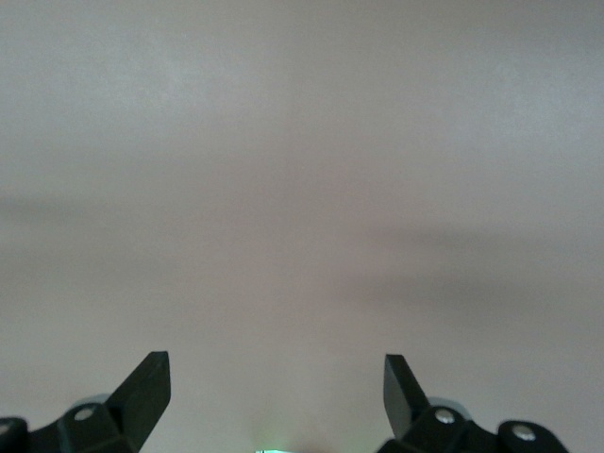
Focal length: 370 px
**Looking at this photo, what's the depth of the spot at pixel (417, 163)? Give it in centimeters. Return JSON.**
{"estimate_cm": 53.4}

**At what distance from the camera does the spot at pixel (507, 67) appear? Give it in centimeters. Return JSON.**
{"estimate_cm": 49.9}

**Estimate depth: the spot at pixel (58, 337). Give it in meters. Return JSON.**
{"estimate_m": 0.613}

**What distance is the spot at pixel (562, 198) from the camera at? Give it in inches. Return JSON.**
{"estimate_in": 21.4}

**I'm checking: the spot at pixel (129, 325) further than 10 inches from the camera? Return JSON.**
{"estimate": true}

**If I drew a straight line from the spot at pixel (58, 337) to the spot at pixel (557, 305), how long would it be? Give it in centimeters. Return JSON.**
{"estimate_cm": 83.1}

